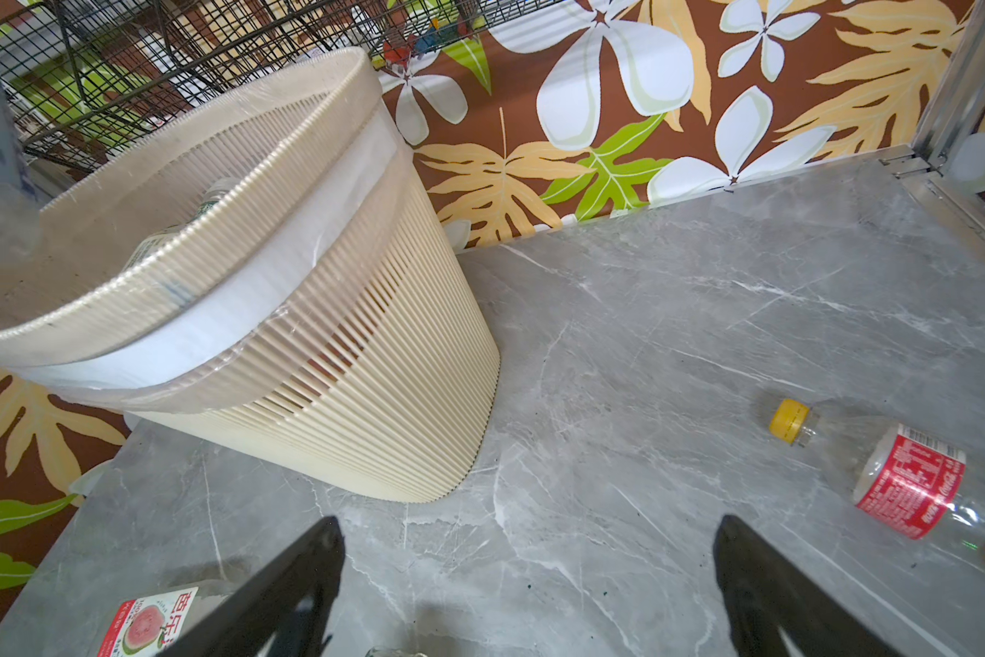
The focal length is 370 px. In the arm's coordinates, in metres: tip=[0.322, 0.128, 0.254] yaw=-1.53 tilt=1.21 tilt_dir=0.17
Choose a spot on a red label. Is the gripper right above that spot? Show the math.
Red label: at (906, 500)
Where the gripper would land: (630, 627)
Offset right in the picture ≈ 0.179 m
Offset up in the picture ≈ 0.050 m
Picture right, in the arm's axes = (cos(yaw), sin(yaw)) = (cos(-1.53), sin(-1.53)) = (0.041, -0.999)
Picture up, in the arm's axes = (-sin(yaw), cos(yaw)) = (0.999, 0.041)
Move = offset right · picture right + offset up · picture up = 0.179 · (0.041, -0.999) + 0.050 · (0.999, 0.041) = (0.057, -0.177) m
New position = tip + move = (0.322, 0.128) + (0.057, -0.177) = (0.379, -0.049) m
Distance to move = √(0.057² + (-0.177)²) = 0.186 m
Lined up (within 0.02 m)? 0.186 ≥ 0.02, so no
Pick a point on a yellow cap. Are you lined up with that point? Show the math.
Yellow cap: at (793, 411)
Where the gripper would land: (630, 627)
Offset right in the picture ≈ 0.146 m
Offset up in the picture ≈ 0.114 m
Picture right, in the arm's axes = (cos(yaw), sin(yaw)) = (cos(-1.53), sin(-1.53)) = (0.041, -0.999)
Picture up, in the arm's axes = (-sin(yaw), cos(yaw)) = (0.999, 0.041)
Move = offset right · picture right + offset up · picture up = 0.146 · (0.041, -0.999) + 0.114 · (0.999, 0.041) = (0.120, -0.141) m
New position = tip + move = (0.322, 0.128) + (0.120, -0.141) = (0.442, -0.013) m
Distance to move = √(0.120² + (-0.141)²) = 0.185 m
Lined up (within 0.02 m)? 0.185 ≥ 0.02, so no
